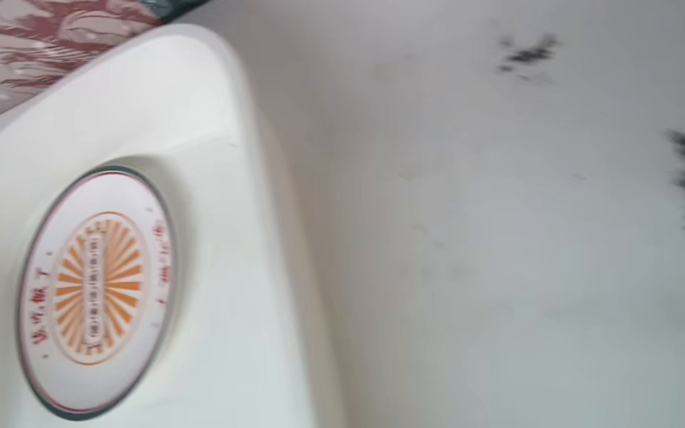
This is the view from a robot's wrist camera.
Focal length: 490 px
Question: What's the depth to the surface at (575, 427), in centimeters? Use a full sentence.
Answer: The camera is separated from the surface at (575, 427) by 24.1 centimeters.

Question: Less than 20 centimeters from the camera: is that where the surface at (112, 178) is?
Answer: no

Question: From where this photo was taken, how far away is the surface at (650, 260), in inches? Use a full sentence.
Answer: Measured from the camera, the surface at (650, 260) is 9.7 inches away.

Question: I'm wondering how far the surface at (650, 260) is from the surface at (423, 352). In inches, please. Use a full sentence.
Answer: As the crow flies, the surface at (423, 352) to the surface at (650, 260) is 4.1 inches.

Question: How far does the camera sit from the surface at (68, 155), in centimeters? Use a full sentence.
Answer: From the lens, the surface at (68, 155) is about 35.7 centimeters away.

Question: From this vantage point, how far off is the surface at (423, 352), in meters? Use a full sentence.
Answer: The depth of the surface at (423, 352) is 0.268 meters.

